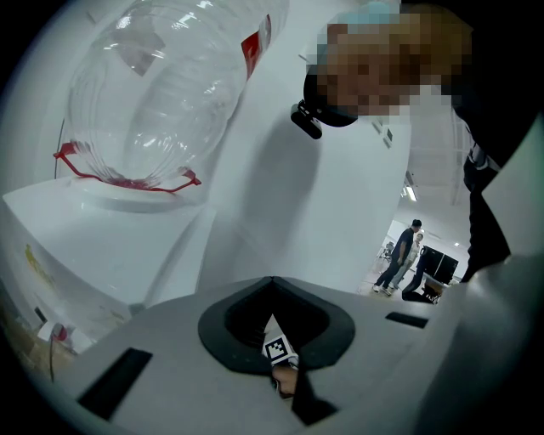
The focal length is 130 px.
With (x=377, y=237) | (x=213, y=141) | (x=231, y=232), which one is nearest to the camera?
(x=213, y=141)

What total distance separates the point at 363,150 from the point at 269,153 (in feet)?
1.359

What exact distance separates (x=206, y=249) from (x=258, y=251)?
15.5cm

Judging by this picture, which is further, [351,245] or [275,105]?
[351,245]

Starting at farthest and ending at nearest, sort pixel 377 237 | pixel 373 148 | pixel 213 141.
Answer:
1. pixel 377 237
2. pixel 373 148
3. pixel 213 141

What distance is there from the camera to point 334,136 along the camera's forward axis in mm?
368

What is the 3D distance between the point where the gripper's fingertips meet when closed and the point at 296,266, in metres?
0.381

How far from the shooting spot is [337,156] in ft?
1.289

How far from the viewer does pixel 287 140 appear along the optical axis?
32.4 cm

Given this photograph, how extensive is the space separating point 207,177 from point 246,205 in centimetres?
12.1

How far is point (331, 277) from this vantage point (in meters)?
0.552

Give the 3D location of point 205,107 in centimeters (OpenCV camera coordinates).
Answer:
(-13.7, -22.5, 19.8)

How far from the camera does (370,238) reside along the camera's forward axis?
1.948 feet

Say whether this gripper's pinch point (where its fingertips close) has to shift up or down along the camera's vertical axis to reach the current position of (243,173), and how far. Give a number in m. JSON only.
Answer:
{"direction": "up", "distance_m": 0.162}

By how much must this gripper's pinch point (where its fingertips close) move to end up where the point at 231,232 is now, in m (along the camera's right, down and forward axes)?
(-0.120, -0.008, 0.235)

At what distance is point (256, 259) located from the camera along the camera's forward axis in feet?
1.291

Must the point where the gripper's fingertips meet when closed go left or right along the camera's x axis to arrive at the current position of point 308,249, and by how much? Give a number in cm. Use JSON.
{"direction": "right", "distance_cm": 12.5}

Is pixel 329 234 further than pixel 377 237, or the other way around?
pixel 377 237

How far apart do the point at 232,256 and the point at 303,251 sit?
250mm

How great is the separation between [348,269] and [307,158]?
1.972 ft

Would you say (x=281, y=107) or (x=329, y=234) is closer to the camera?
(x=281, y=107)

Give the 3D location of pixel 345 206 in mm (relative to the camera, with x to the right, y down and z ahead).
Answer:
(290, -40, 462)

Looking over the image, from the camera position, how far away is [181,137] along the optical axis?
198 millimetres

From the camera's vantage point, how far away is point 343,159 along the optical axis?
404 mm

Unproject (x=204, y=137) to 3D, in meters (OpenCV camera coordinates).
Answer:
(-0.146, -0.172, 0.232)

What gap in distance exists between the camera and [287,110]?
29.9 centimetres

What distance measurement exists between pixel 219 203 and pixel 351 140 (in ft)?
1.675
